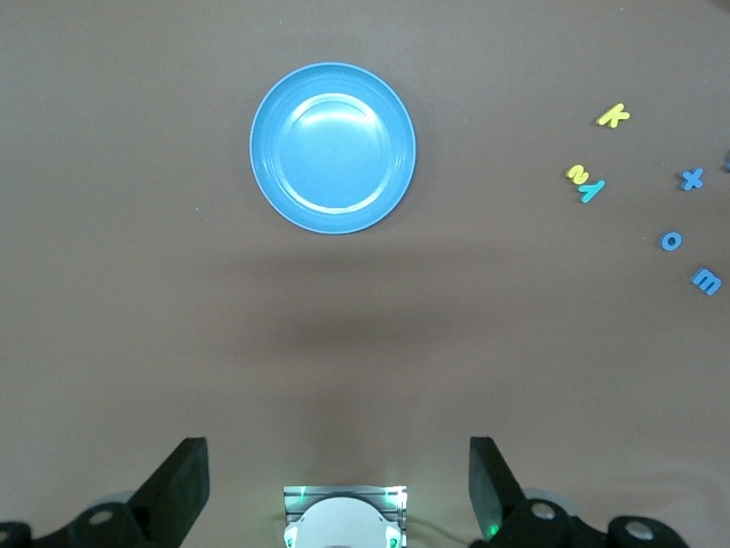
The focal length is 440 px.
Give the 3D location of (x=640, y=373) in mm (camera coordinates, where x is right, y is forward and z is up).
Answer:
(404, 640, -146)

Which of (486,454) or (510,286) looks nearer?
(486,454)

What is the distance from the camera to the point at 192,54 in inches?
20.54

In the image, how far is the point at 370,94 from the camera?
20.59 inches

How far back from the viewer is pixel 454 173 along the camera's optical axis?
0.560 m

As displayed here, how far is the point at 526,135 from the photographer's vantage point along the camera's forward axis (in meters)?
0.547

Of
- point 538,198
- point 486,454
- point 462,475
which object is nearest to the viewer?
point 486,454

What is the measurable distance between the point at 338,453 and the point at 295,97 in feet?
1.678

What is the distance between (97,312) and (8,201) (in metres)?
0.177

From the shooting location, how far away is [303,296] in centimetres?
60.7

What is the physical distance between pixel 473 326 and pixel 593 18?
401mm

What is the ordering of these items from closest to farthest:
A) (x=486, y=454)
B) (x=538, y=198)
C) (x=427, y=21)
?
(x=486, y=454) → (x=427, y=21) → (x=538, y=198)

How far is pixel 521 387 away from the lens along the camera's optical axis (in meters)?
0.646

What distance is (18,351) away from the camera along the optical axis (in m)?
0.632

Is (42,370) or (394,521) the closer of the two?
(42,370)

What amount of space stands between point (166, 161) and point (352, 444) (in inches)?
18.83

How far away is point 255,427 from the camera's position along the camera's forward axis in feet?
2.188

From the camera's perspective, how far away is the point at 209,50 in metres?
0.520

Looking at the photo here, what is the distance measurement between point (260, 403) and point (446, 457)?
11.74 inches

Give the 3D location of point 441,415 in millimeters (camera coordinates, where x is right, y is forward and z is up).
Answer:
(114, 660, -213)

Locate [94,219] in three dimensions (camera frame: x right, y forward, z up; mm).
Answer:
(-353, 578, 72)

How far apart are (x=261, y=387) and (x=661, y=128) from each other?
2.075ft

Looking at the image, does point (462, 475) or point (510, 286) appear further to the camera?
point (462, 475)
